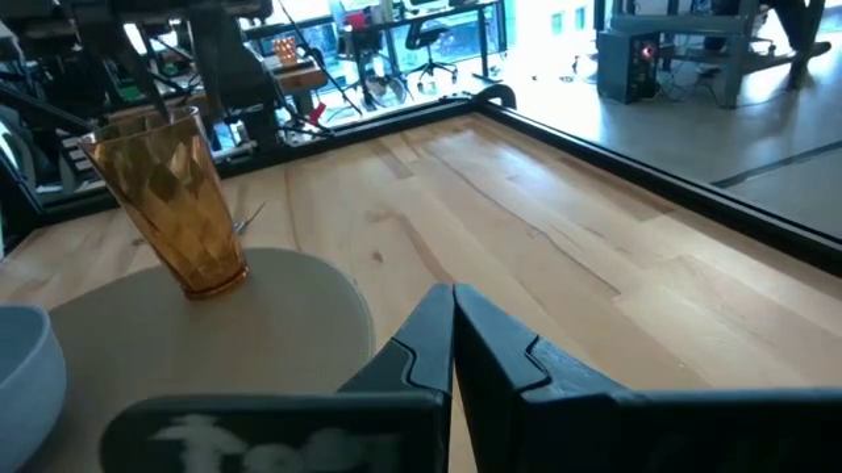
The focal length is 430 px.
> Seen in this image, does the gripper lie right or left of the blue bowl at (x=33, y=372)?
right
> The direction from the amber cup at (x=148, y=153) to the blue bowl at (x=33, y=372) in the image: down or up?
down
> Which sideways direction, as seen in the image, moves the gripper away from the amber cup at (x=148, y=153)?
right
> Picture the gripper moving 4 inches forward the way it points: would its fingertips end up past the amber cup at (x=148, y=153)?
no
